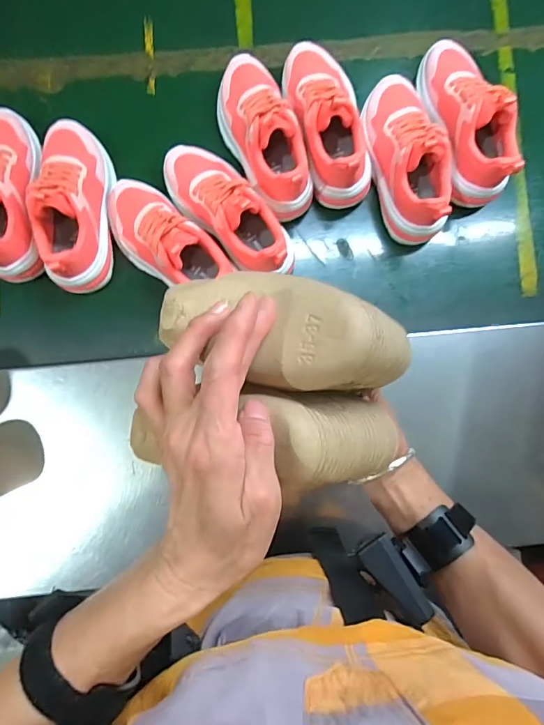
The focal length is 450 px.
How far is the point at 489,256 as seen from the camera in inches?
22.61

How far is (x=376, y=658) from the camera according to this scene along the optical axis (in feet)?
0.80

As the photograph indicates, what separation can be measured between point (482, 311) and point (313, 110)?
320 mm

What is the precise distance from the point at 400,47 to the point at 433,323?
379mm

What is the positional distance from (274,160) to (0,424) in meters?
0.46

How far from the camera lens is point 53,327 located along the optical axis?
0.57m

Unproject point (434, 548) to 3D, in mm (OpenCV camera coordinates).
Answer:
(124, 143, 343)

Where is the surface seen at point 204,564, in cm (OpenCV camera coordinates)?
(-3.5, 10.4, 23.1)

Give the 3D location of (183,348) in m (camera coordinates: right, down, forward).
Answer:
(-0.048, -0.008, 0.243)

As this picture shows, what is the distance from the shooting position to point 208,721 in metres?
0.19

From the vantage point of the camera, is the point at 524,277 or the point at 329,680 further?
the point at 524,277

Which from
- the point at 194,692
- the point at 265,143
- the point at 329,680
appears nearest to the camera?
the point at 194,692

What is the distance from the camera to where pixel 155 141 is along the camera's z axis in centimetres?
58.5

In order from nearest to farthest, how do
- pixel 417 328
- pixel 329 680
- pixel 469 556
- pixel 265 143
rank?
pixel 329 680, pixel 469 556, pixel 265 143, pixel 417 328

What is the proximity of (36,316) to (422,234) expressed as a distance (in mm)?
491

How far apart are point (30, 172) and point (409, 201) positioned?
45.4 cm

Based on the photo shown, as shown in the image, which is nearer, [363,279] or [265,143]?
[265,143]

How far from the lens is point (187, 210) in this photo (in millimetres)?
540

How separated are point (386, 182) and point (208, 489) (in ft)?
1.52

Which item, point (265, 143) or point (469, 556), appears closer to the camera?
point (469, 556)

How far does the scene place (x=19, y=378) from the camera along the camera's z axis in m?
0.54

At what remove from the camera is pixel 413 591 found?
0.34 m

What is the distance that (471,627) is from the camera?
335 mm
